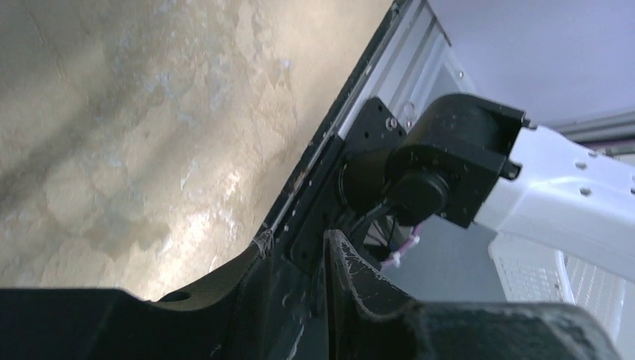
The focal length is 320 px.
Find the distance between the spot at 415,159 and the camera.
Depth: 21.1 cm.
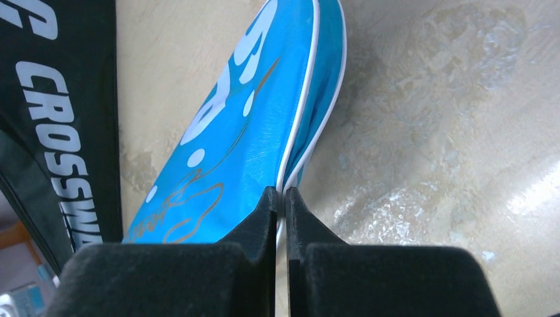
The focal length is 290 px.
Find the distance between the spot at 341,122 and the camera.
Depth: 28.7 cm.
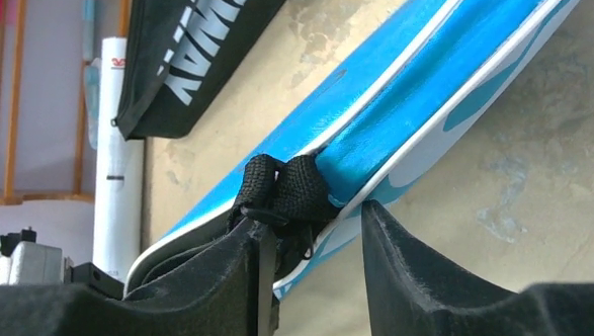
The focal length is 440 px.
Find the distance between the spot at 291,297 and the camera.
Depth: 45.4 cm.
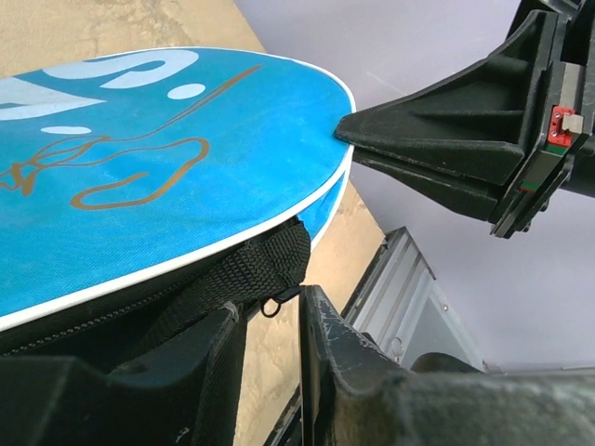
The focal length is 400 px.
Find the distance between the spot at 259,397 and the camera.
Depth: 34.7 cm.
